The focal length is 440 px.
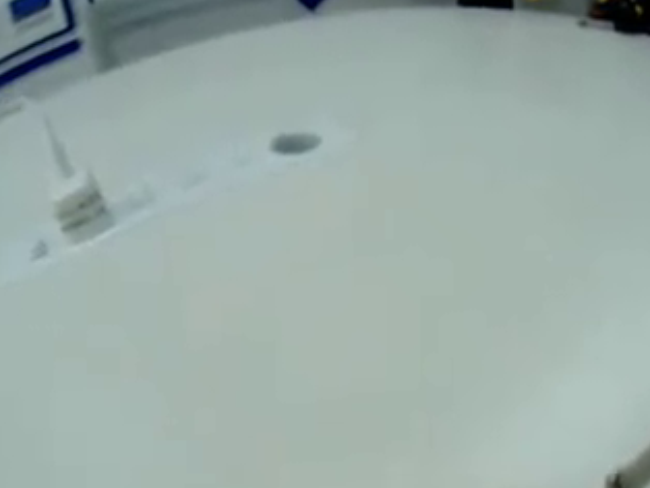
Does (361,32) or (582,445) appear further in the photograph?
(361,32)

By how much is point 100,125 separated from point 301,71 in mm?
251

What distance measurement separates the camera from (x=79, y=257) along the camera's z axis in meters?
0.262

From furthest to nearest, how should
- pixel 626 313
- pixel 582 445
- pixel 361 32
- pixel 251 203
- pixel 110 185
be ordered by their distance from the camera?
pixel 361 32 → pixel 110 185 → pixel 251 203 → pixel 626 313 → pixel 582 445

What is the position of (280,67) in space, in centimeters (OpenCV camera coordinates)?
(-6.1, -23.6, 55.1)

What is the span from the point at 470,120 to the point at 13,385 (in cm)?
40.0

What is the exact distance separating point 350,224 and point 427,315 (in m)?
0.081

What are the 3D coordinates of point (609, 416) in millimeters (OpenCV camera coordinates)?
(121, 69, 148)

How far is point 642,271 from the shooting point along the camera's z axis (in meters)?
0.214

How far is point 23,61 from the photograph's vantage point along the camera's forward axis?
1415 millimetres

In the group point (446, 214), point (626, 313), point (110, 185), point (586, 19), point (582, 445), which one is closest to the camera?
point (582, 445)

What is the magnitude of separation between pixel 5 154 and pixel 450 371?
1.969 feet

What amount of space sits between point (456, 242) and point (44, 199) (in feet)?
1.129

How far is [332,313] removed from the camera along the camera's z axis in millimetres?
207

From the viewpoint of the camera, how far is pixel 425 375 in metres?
0.175

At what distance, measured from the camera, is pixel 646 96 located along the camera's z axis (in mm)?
500

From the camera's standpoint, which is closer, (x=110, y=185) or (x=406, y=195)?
(x=406, y=195)

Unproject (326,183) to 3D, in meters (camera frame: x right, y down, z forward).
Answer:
(0.000, -0.042, 0.299)

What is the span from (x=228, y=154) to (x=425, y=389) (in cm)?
25.3

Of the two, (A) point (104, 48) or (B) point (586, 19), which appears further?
(B) point (586, 19)

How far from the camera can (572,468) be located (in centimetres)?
13.3

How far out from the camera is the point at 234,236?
0.259 meters

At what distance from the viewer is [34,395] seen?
17.9 centimetres
